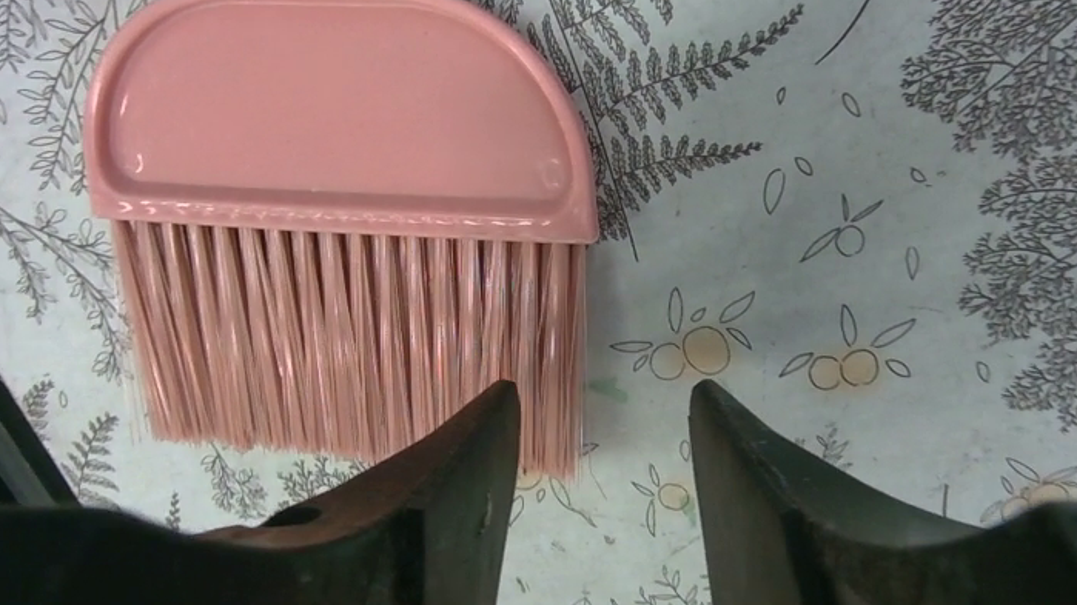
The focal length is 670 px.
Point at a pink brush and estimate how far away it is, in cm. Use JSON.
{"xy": [344, 187], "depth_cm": 15.6}
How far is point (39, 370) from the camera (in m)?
0.187
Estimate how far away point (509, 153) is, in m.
0.147
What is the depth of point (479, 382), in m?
0.166
